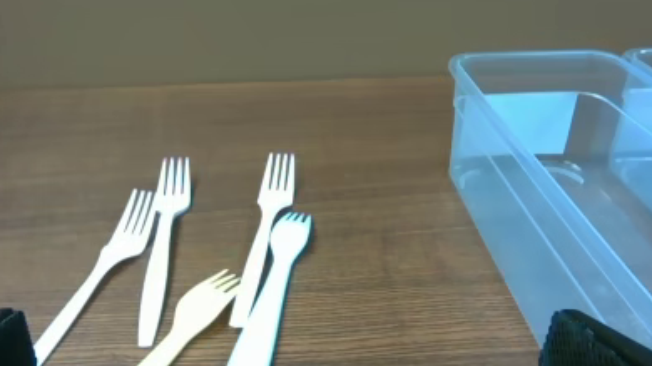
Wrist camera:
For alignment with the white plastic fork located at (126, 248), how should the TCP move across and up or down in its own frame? Move 11.5cm to the left and 15.8cm down.
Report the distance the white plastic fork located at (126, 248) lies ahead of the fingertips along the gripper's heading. Still 23.5cm.
